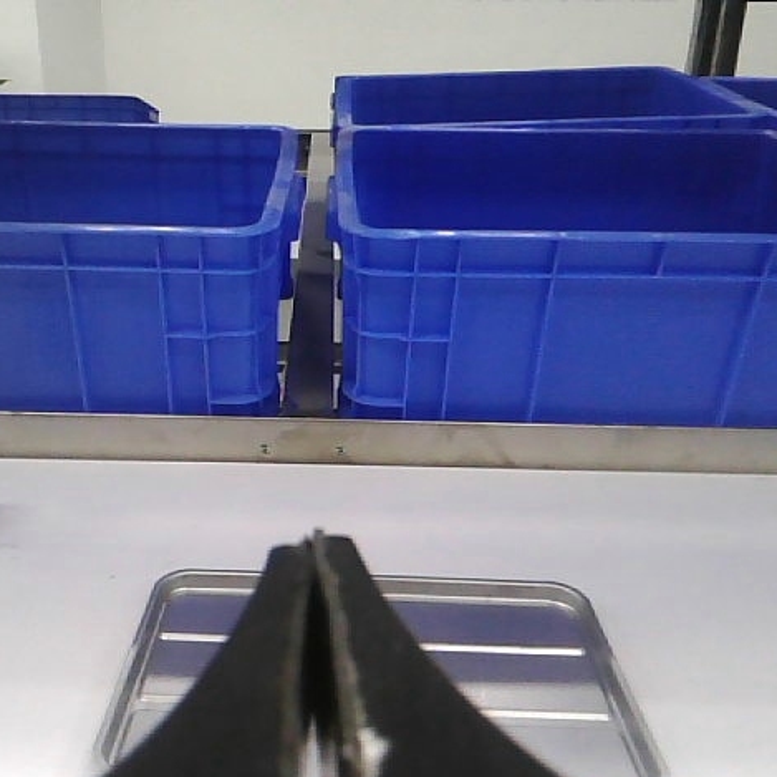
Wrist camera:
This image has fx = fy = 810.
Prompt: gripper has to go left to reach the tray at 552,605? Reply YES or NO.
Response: NO.

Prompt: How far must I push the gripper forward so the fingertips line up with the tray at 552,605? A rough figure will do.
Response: Looks like 28 centimeters.

